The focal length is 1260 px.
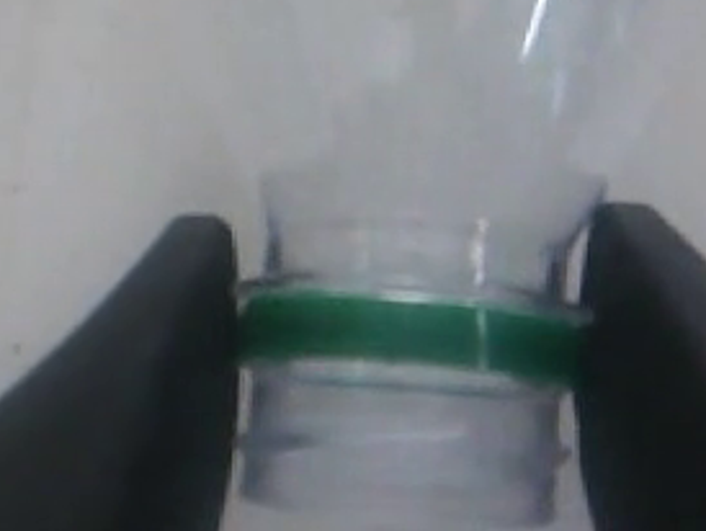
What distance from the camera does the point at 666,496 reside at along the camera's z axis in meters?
0.104

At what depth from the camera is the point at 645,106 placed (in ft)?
0.542

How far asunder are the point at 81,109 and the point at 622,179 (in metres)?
0.073

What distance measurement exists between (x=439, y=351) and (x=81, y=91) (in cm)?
8.3

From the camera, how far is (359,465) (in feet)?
0.372

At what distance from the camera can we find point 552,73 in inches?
6.49

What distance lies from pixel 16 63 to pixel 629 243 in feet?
0.317

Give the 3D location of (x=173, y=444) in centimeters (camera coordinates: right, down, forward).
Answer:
(-1.4, 1.3, 10.1)

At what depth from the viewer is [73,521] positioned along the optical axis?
7.7 centimetres

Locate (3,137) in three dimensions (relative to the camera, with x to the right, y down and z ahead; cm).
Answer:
(-4.7, -1.7, 17.4)

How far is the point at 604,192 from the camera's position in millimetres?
164

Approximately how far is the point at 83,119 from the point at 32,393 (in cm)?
8.5

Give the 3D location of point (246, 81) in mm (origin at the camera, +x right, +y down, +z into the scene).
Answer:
(-15, -25, 170)

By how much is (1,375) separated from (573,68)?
84 millimetres

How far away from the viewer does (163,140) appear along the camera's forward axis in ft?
0.562

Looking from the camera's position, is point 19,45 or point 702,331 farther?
point 19,45

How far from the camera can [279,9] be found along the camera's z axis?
0.167 meters

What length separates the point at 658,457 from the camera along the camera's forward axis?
0.347ft

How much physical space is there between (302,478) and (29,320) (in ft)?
0.217
